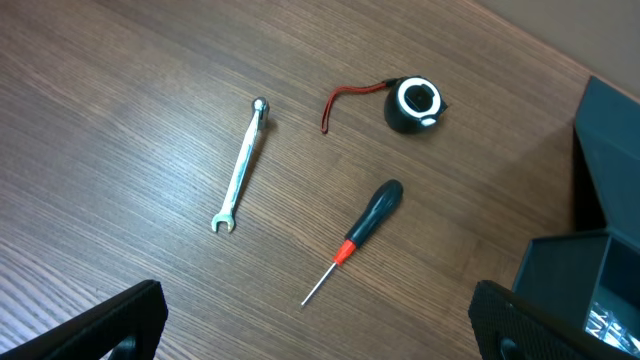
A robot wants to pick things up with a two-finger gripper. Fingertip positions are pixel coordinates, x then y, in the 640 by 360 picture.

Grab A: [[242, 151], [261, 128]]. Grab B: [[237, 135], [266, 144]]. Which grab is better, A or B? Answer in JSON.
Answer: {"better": "B", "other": "too_narrow"}

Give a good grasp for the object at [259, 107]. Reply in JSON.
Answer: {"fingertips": [[226, 160], [259, 170]]}

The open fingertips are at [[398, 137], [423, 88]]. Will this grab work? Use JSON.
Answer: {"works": true}

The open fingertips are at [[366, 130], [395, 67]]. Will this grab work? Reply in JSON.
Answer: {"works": false, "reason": "slips"}

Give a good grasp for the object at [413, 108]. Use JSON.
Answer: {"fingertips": [[375, 100], [448, 124]]}

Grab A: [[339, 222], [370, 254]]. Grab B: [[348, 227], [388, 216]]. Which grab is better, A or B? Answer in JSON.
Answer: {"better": "A", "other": "too_narrow"}

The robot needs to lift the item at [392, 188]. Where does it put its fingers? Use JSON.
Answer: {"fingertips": [[350, 209], [385, 238]]}

